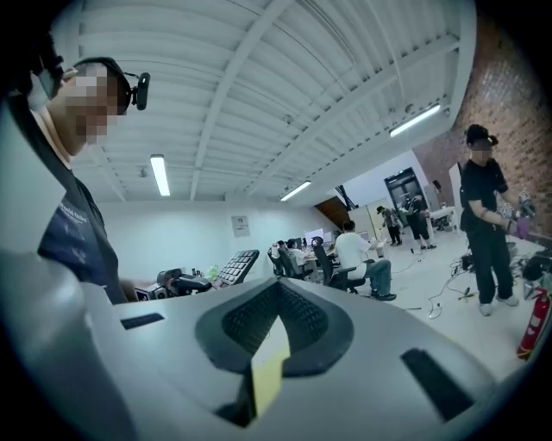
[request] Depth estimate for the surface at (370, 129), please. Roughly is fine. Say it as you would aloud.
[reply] two hundred eight centimetres
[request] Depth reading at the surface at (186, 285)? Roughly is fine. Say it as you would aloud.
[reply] twenty-five centimetres
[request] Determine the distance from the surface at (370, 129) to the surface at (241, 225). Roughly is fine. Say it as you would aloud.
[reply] three hundred ninety-one centimetres
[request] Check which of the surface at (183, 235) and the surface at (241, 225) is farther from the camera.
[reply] the surface at (241, 225)
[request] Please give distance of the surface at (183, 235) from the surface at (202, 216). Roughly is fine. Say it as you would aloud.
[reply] sixty-eight centimetres
